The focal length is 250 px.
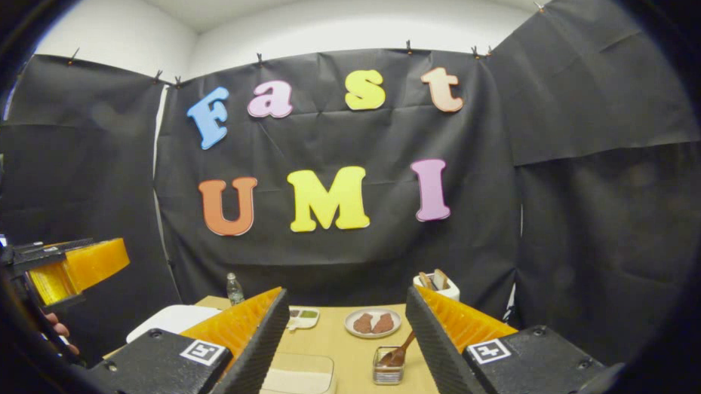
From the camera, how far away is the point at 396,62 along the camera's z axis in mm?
1141

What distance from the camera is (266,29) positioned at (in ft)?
4.115

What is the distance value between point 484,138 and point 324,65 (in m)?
0.946

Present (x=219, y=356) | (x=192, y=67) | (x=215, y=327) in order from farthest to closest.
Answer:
(x=192, y=67)
(x=215, y=327)
(x=219, y=356)

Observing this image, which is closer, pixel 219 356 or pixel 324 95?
pixel 219 356

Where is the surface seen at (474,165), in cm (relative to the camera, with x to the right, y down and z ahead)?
(61.0, -17.6, 107.3)

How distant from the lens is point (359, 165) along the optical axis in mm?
1101

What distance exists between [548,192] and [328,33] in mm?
1638

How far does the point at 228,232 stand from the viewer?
104.5cm

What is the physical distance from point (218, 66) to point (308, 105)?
2.444 ft

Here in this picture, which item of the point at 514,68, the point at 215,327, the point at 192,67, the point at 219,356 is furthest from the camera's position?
the point at 192,67

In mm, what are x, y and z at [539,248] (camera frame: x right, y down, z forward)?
(881, 267, 840)

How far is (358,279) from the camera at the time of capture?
3.422 ft

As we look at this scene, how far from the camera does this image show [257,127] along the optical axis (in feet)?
3.540

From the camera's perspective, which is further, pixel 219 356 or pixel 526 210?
pixel 526 210

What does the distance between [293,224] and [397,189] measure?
1.660ft

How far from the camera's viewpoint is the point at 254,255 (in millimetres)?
1050

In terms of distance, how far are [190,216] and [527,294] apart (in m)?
1.727

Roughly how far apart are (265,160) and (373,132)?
533mm

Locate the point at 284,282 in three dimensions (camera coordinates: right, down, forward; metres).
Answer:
(-0.305, 0.459, 1.042)

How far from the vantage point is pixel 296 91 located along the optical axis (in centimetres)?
109.8

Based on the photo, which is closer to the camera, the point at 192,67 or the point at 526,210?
the point at 526,210

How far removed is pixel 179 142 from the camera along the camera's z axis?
38.90 inches
